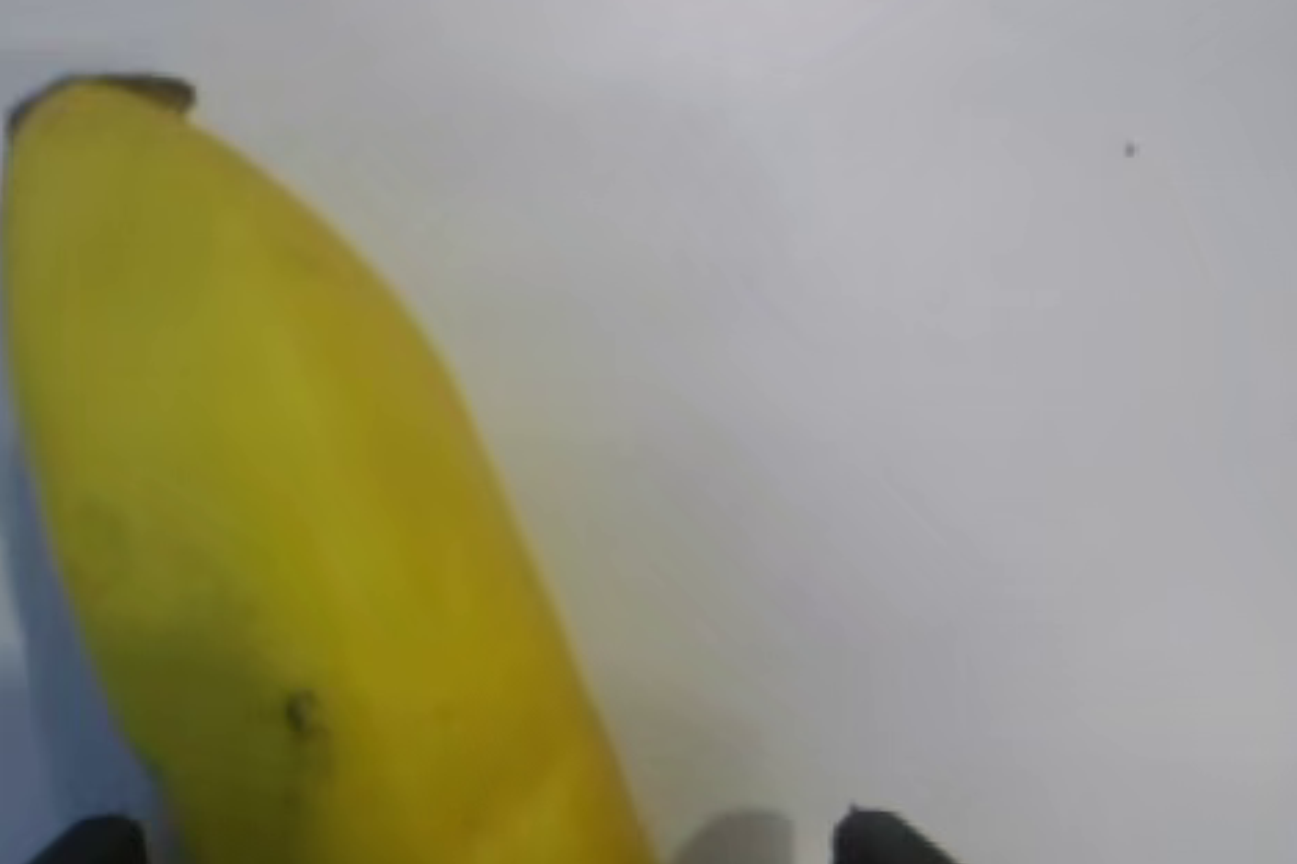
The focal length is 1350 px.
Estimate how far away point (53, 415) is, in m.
0.092
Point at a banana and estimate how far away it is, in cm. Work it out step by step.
Pixel: (310, 605)
Endpoints: (158, 778), (550, 608)
Span in pixels = sqrt((550 - 158)^2 + (778 - 608)^2) = 427 px
Physical span: about 3.0 cm
Depth = focal length * physical span / span in pixels = 1350 * 3.0 / 427 = 9.5 cm
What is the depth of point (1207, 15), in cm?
12.7
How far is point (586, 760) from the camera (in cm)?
9.8
